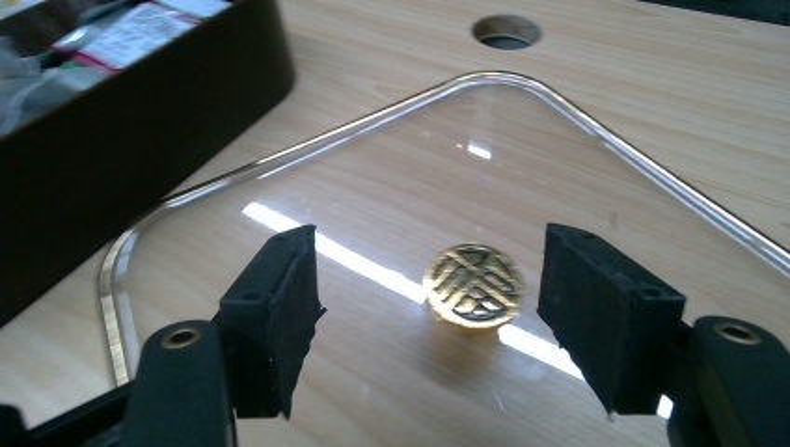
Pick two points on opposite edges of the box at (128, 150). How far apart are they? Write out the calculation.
Physical size ≈ 5.9 cm
Edge pixels: (83, 94), (163, 195)
Size in the image = √((163 − 83)² + (195 − 94)²) = 129 px
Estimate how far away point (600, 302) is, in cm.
7.1
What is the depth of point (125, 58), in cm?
19.7
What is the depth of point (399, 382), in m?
0.148
